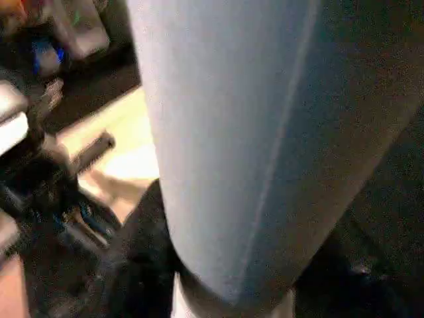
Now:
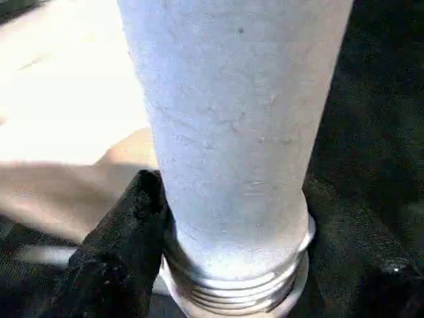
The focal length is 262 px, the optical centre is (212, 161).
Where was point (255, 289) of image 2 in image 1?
out of view
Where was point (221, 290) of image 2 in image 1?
out of view
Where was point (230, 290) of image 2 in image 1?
out of view
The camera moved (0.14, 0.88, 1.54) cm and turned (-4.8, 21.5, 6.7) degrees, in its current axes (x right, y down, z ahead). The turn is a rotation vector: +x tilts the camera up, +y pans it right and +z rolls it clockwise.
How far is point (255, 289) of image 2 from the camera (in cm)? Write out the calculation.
Same point in image 1: out of view, so can't triangulate
Estimated depth ≈ 7.6 cm
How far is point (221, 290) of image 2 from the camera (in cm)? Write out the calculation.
Same point in image 1: out of view, so can't triangulate
Estimated depth ≈ 7.6 cm
